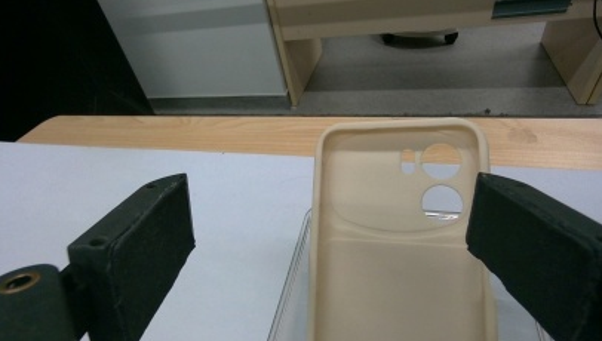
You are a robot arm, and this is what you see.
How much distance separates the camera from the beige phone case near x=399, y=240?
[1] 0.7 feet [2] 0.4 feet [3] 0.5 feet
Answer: [3]
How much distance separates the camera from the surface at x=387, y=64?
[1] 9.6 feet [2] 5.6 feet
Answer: [2]
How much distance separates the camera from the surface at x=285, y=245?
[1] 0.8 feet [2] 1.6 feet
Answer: [1]
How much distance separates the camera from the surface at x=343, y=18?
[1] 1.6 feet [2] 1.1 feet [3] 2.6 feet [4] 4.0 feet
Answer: [4]
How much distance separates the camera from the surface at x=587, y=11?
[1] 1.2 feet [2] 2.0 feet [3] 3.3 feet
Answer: [3]
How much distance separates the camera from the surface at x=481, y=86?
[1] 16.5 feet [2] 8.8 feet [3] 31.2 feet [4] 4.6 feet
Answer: [4]
